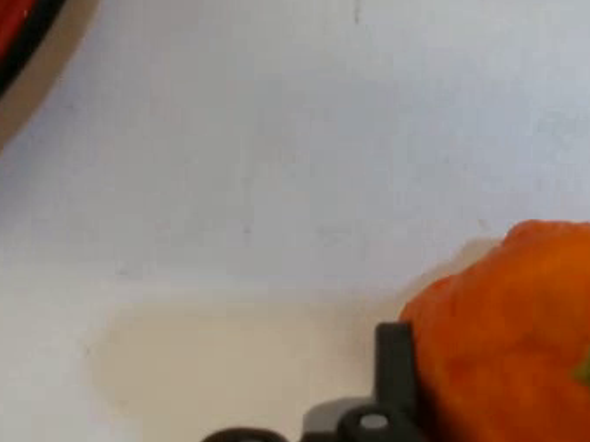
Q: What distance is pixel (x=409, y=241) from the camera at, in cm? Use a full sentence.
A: Relative to the camera, pixel (x=409, y=241) sits at a depth of 24.7 cm.
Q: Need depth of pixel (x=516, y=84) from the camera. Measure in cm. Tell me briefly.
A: Pixel (x=516, y=84) lies at roughly 24.5 cm from the camera.
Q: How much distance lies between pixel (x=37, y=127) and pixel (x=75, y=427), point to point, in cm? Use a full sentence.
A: Pixel (x=75, y=427) lies at a distance from pixel (x=37, y=127) of about 7.1 cm.
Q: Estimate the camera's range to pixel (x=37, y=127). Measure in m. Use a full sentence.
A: From where the picture was taken, pixel (x=37, y=127) is about 0.256 m away.
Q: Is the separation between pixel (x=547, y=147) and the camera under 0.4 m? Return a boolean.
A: True
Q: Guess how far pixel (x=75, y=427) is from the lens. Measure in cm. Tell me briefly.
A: Pixel (x=75, y=427) is at a depth of 25.4 cm.
